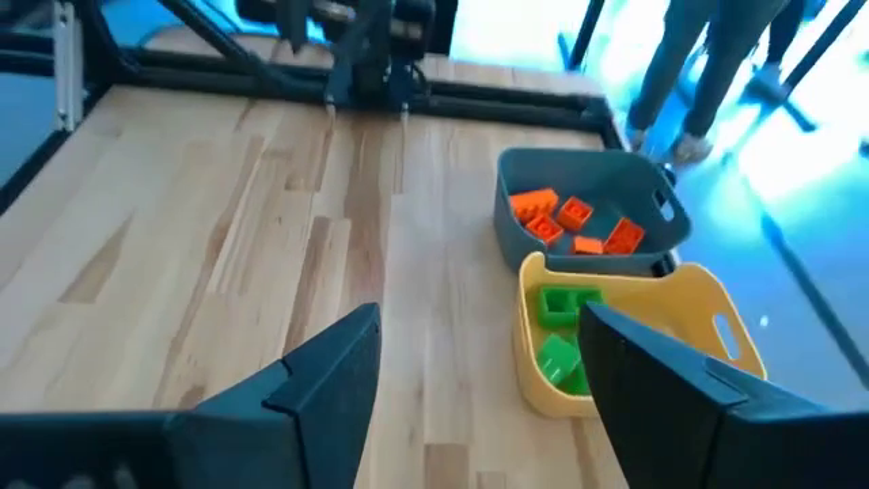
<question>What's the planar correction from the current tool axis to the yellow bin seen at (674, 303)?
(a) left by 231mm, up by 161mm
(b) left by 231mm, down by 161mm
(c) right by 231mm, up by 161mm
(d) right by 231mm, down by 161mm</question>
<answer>(d)</answer>
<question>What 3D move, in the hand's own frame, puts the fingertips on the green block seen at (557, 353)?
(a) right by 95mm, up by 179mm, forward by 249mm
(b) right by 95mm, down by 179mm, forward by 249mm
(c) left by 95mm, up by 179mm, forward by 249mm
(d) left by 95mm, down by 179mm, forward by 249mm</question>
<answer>(b)</answer>
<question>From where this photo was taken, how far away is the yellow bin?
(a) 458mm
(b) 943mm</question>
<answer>(a)</answer>
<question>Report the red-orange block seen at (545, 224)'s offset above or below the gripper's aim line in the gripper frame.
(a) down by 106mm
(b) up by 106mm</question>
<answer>(a)</answer>
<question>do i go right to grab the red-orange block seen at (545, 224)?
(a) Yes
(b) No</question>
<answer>(a)</answer>
